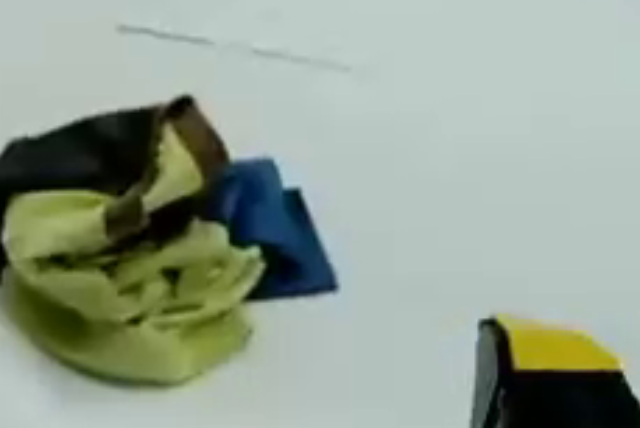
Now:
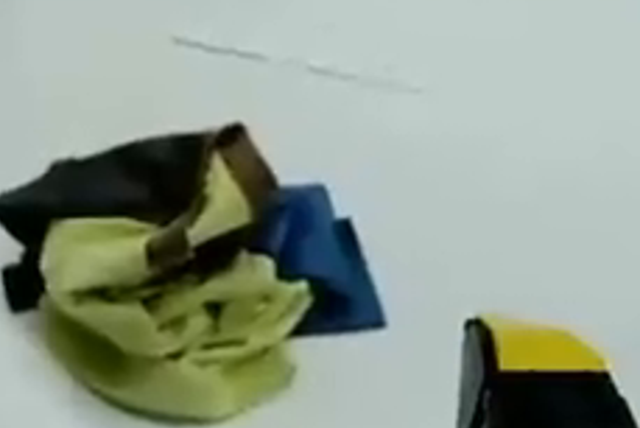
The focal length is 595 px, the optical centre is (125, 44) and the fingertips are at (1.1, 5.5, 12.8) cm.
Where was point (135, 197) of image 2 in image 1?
[89, 170]
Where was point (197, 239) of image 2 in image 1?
[151, 205]
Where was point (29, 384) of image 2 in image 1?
out of view
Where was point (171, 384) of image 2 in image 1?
[132, 348]
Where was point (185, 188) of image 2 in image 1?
[138, 159]
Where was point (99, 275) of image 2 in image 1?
[58, 244]
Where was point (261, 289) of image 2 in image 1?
[215, 255]
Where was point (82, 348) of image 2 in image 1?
[45, 317]
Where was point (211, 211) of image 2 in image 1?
[163, 180]
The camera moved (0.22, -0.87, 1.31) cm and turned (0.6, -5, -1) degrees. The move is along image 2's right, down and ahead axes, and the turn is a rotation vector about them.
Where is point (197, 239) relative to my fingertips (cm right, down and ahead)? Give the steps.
In image 1: (151, 205)
Lens distortion: too large to triangulate
Depth by eye ~ 25.4 cm
Right of the camera ~ 3.2 cm
Down from the camera ~ 8.7 cm
From the fingertips = (right, down, depth) - fingertips = (3.2, 8.7, 25.4) - (1.1, 5.5, 12.8) = (2.1, 3.2, 12.6) cm
Is that point where the fingertips would close? no
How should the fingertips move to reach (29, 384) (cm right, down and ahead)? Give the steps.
In image 1: out of view, so can't triangulate
Depth by eye ~ 26.3 cm
Right of the camera ~ -4.8 cm
Down from the camera ~ 17.2 cm
From the fingertips = (right, down, depth) - fingertips = (-4.8, 17.2, 26.3) - (1.1, 5.5, 12.8) = (-5.9, 11.7, 13.5) cm
Is that point where the fingertips would close? no
